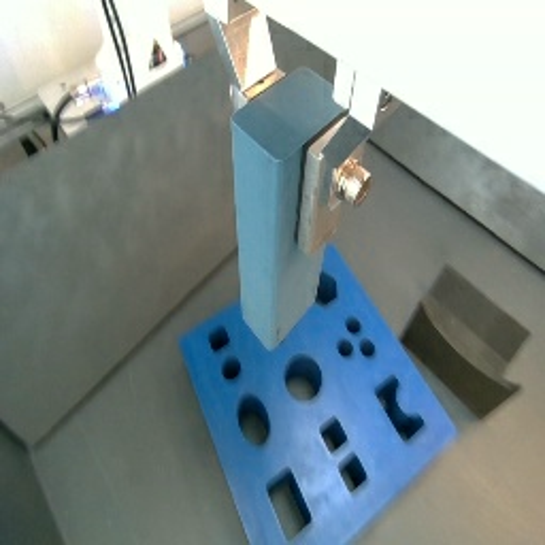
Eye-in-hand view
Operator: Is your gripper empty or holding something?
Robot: Holding a blue-grey block
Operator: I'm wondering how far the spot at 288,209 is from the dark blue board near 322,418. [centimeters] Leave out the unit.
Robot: 26.4
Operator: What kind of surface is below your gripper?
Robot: A smooth grey bin or tray floor
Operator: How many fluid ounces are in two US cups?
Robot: 16 fluid ounces
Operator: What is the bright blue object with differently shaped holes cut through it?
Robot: It is a flat board with cut-outs, like a shape-sorting or peg-insertion board.
